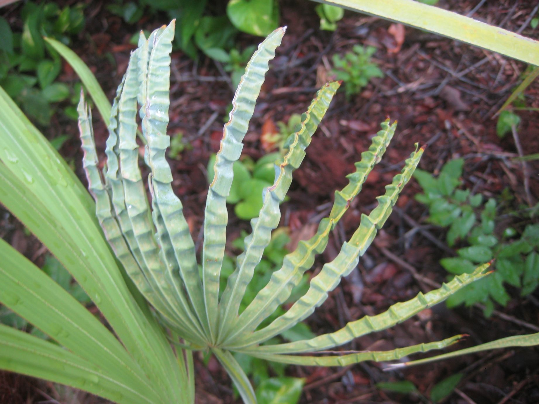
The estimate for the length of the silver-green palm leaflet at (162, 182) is 0.280 m.
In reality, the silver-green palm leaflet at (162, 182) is 0.020 m wide.
